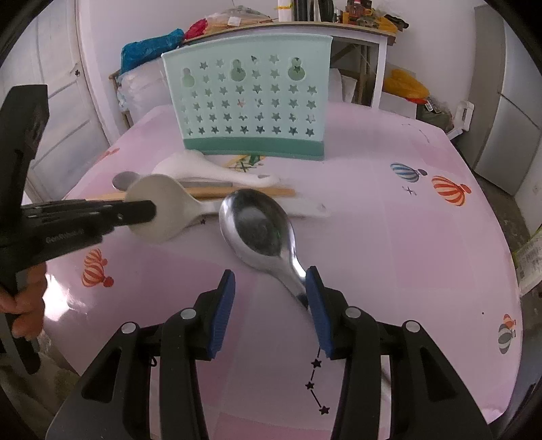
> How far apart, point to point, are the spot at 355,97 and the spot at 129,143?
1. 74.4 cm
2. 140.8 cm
2
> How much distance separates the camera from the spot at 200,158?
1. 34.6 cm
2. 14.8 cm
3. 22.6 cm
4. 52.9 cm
3
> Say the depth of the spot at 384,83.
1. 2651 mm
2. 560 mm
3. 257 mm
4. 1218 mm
4
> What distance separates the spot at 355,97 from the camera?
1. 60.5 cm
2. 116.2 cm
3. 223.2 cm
2
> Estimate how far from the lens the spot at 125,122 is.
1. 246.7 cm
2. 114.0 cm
2
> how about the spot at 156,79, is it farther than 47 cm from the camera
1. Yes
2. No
1
